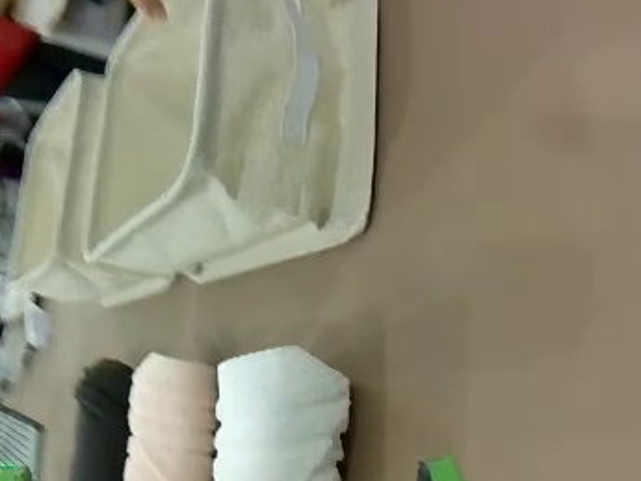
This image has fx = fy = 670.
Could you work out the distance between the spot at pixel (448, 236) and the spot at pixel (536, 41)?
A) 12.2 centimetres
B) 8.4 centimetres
A)
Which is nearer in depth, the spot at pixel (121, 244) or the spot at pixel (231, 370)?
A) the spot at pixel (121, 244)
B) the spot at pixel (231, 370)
B)
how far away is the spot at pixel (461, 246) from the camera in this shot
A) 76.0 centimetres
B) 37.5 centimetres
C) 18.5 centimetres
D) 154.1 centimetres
B)
